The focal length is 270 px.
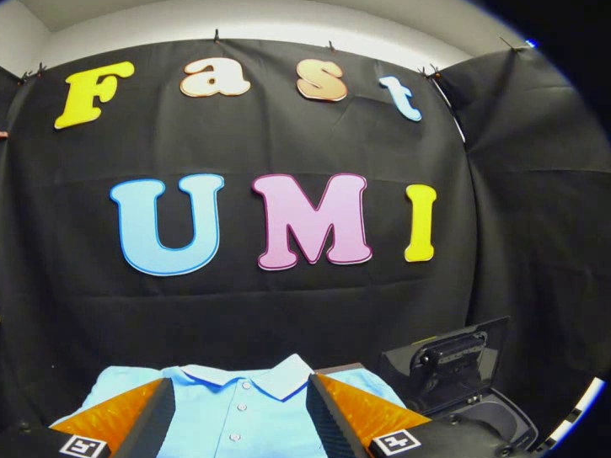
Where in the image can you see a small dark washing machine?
[486,414]

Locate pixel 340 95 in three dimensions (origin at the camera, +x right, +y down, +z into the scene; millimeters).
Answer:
(166, -578, 906)

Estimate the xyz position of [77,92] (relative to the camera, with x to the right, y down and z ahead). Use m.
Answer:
(-0.785, -0.655, 0.614)

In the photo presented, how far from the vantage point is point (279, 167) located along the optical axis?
0.802m

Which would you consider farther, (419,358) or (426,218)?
(426,218)

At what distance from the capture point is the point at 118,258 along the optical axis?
63.1cm

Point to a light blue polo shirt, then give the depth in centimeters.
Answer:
[242,448], 15.8 centimeters

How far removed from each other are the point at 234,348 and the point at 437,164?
1.072 metres

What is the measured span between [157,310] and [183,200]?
0.373 m

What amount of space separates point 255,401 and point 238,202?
621mm

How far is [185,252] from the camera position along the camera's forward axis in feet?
2.278

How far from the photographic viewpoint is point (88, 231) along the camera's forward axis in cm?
60.6

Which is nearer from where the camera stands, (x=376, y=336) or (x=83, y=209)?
(x=83, y=209)

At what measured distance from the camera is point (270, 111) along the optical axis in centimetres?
81.6

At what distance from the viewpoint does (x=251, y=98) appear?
804 mm

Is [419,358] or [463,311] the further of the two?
[463,311]

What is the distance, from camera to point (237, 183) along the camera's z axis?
76.0cm

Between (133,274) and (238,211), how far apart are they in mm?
369

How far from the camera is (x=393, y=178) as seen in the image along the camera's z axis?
91.4 centimetres
